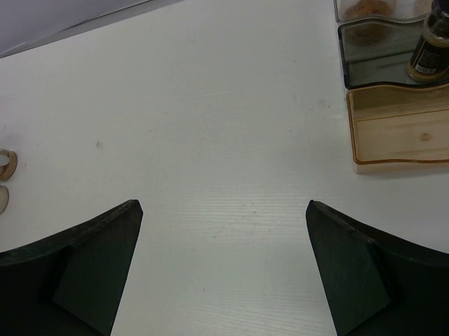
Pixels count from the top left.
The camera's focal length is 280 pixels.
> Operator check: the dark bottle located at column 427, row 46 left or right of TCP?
right
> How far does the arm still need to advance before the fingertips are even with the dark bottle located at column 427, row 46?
around 7.0 inches
